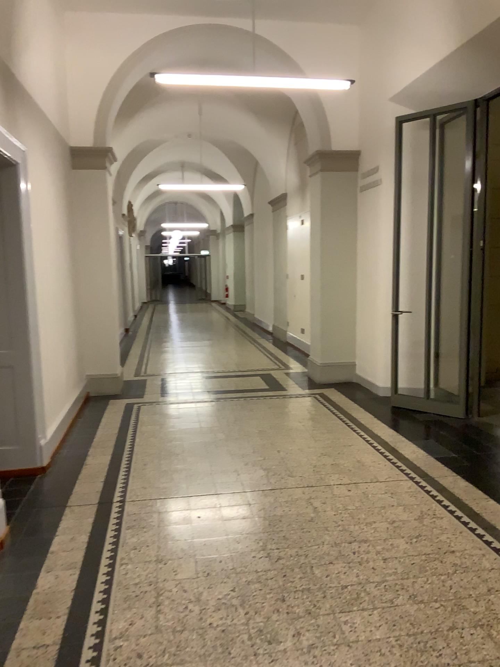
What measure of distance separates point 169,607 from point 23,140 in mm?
3291

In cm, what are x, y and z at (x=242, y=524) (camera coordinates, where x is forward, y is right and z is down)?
(336, -4, 121)

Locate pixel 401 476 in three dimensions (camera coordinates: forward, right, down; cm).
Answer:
(404, 112, 111)

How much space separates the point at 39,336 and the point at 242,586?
3.07m

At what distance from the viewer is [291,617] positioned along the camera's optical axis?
8.13 ft

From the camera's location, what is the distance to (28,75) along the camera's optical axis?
4355 millimetres

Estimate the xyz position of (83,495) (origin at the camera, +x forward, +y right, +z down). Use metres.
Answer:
(3.78, -1.14, 1.16)

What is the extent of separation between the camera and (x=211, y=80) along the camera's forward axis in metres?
4.14

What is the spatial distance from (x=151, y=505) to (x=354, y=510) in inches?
52.1

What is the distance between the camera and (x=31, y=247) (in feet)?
13.9

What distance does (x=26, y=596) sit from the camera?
2.63 metres

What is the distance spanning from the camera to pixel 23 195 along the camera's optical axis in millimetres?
4051

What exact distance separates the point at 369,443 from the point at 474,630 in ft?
8.10

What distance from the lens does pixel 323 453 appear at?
15.1ft

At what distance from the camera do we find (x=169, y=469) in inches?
169

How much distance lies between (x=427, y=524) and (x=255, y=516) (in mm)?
1044

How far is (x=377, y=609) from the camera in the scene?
252 centimetres
